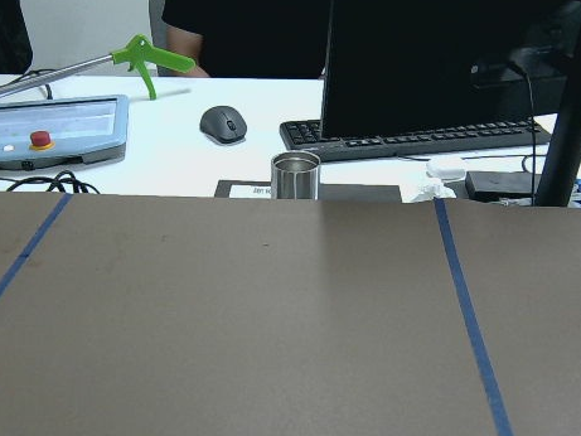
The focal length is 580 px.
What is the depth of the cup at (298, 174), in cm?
64.2
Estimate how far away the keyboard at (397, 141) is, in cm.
96.0
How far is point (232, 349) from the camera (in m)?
0.44
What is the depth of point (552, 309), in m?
0.48
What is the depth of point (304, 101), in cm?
113.9
